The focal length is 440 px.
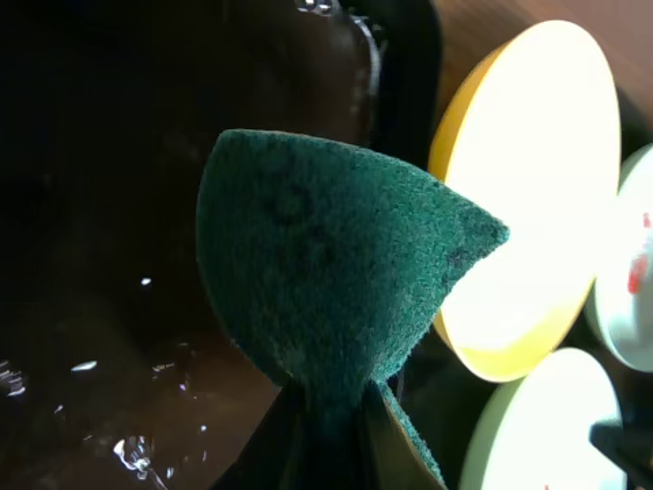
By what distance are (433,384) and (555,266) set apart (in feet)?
0.389

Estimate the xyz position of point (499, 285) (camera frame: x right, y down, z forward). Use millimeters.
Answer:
(101, 23, 256)

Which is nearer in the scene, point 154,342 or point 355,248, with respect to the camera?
point 355,248

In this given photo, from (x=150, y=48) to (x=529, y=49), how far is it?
178 mm

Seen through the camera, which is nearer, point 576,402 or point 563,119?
point 563,119

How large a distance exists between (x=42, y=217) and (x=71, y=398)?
0.060 meters

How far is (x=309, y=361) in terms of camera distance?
3.34 inches

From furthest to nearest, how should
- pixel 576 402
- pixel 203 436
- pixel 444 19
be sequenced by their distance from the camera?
pixel 576 402, pixel 444 19, pixel 203 436

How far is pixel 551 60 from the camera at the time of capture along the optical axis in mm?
233

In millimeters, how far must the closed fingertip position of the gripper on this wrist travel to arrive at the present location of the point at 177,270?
89

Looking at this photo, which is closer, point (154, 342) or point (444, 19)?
point (154, 342)

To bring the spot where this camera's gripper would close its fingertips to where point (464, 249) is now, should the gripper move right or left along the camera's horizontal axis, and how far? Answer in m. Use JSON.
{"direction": "right", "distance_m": 0.028}

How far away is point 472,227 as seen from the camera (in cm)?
9.0

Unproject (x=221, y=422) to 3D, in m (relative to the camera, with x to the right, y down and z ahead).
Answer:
(-0.042, 0.070, 0.174)

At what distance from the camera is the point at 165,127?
157mm

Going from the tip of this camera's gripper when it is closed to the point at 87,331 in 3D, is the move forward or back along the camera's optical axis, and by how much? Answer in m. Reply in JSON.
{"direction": "forward", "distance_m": 0.051}

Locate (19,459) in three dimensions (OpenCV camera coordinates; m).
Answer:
(-0.096, 0.067, 0.137)

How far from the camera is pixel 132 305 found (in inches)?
6.06

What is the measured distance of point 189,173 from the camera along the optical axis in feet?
0.533

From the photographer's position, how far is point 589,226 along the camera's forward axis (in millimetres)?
287

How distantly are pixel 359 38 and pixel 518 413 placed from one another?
9.57 inches

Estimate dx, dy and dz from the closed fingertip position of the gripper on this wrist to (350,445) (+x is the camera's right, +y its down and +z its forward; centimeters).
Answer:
(0.4, 0.2, -1.6)

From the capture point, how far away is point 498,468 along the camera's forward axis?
26.9 centimetres

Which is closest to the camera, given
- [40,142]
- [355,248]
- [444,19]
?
[355,248]

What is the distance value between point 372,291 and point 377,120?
0.135m

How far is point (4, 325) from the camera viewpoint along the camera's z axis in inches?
5.26

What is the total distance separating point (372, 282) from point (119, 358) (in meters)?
0.109
